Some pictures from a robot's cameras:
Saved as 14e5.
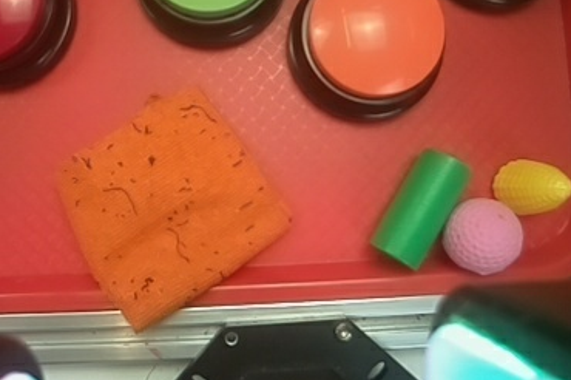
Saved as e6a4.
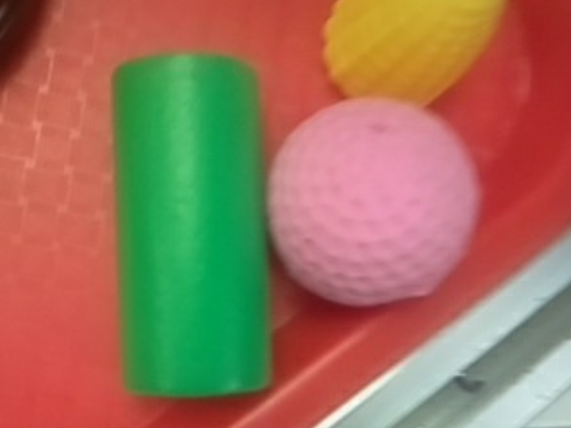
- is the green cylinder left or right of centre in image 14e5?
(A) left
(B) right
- (B) right
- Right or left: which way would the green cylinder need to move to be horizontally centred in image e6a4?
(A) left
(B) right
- (B) right
